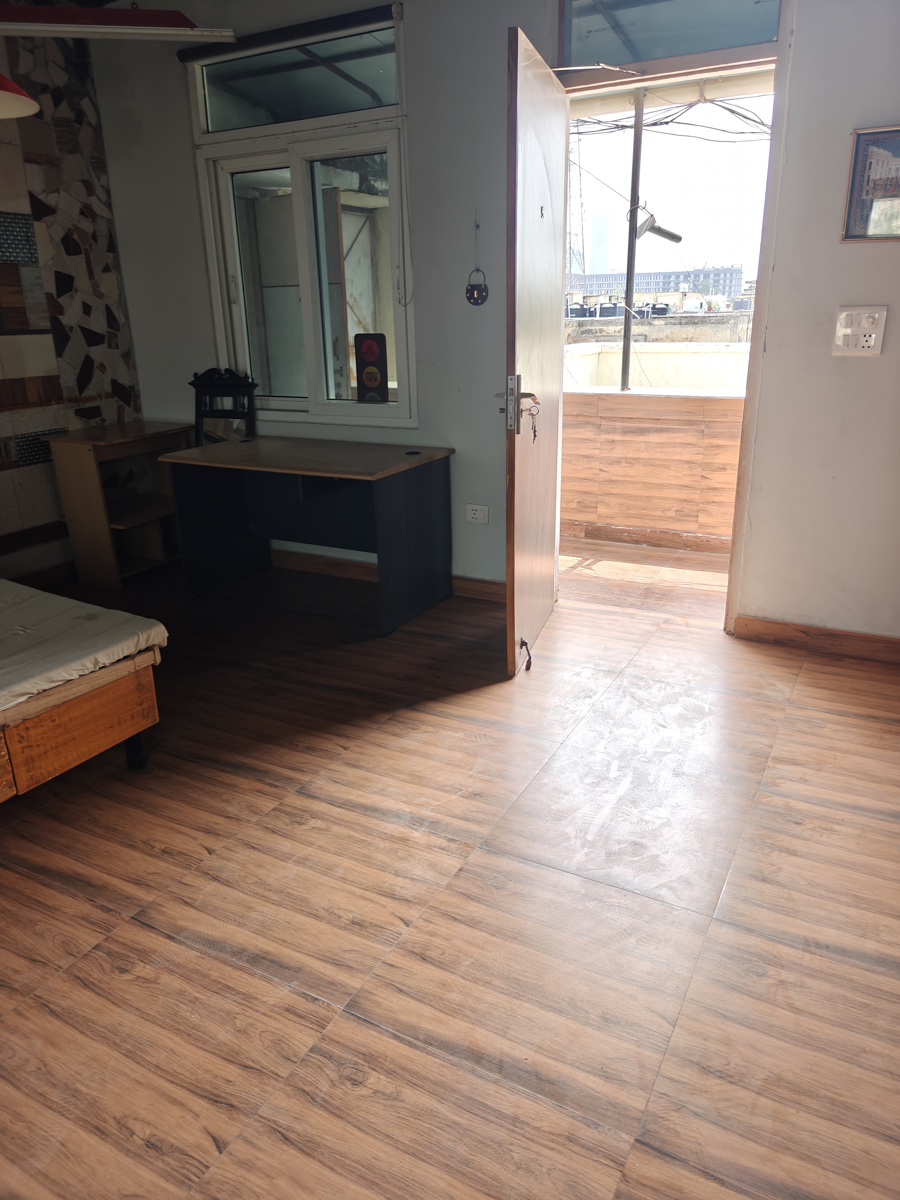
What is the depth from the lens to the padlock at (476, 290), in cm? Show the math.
Edge pixels: (477, 267), (476, 306)
Physical size parallel to the image plane ≈ 16.9 cm
Size in pixels = √((477 - 476)² + (306 - 267)²) = 39 px
Focal length ≈ 800 px
Distance = focal length × physical size / size in pixels = 800 × 16.9 / 39 = 346.7 cm
